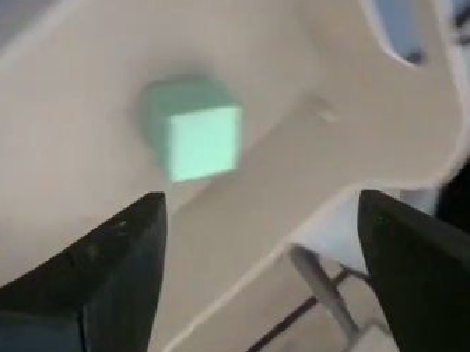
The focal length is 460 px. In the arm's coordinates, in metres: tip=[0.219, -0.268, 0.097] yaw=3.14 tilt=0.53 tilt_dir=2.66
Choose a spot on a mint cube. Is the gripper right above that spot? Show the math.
Mint cube: pixel (189, 130)
Spot straight below the gripper: (131, 62)
Offset right in the picture ≈ 0.012 m
Offset up in the picture ≈ -0.021 m
Picture right, in the arm's axes = (cos(yaw), sin(yaw)) = (cos(3.14), sin(3.14)) = (-1.000, 0.002)
Picture up, in the arm's axes = (-sin(yaw), cos(yaw)) = (-0.002, -1.000)
Move = offset right × picture right + offset up × picture up = 0.012 × (-1.000, 0.002) + (-0.021) × (-0.002, -1.000) = (-0.012, 0.021) m
New position = tip + move = (0.219, -0.268) + (-0.012, 0.021) = (0.207, -0.247) m
Distance to move = √((-0.012)² + 0.021²) = 0.024 m
Lined up (within 0.02 m)? 0.024 ≥ 0.02, so no
